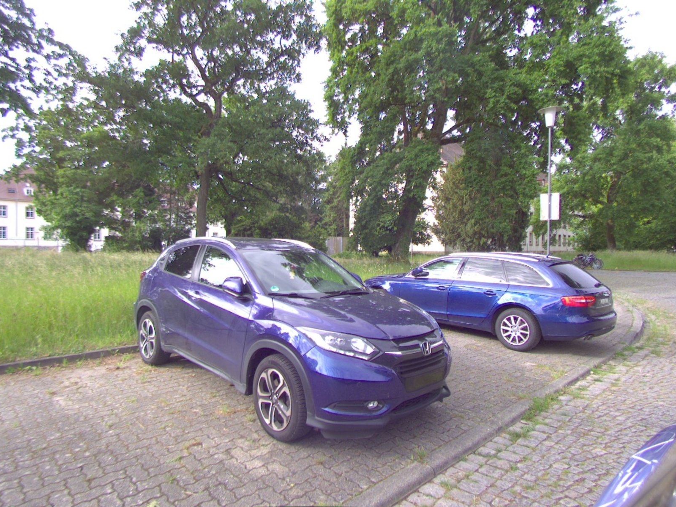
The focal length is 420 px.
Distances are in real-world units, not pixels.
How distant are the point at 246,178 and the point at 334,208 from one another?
143ft

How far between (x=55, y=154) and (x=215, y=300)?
1910 inches

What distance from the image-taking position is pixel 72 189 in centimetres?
3906

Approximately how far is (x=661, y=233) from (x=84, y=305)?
70.8 metres

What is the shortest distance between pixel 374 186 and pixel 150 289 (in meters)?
19.4

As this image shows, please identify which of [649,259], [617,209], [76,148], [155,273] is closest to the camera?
[155,273]

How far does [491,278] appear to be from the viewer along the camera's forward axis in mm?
7146

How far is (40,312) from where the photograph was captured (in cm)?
565

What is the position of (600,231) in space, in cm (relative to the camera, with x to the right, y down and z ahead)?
(3523, -291, 5921)

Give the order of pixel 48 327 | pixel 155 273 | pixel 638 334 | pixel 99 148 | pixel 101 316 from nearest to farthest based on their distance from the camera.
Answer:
pixel 155 273 < pixel 48 327 < pixel 101 316 < pixel 638 334 < pixel 99 148

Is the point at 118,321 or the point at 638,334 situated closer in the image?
the point at 118,321

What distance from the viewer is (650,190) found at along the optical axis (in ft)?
157

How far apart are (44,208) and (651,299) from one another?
44.3 m

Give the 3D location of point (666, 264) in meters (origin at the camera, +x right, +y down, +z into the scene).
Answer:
(22.78, 0.72, 30.93)

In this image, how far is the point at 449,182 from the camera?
4394 centimetres

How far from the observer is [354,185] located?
2746 centimetres

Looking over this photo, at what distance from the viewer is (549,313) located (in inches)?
251

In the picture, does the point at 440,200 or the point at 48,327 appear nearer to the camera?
the point at 48,327

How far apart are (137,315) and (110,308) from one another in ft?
3.91

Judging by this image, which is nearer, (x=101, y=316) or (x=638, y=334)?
(x=101, y=316)

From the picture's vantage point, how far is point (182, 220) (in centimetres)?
4251

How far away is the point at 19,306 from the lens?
18.5ft

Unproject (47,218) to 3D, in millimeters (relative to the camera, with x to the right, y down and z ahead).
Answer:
(-29867, -3440, 41054)
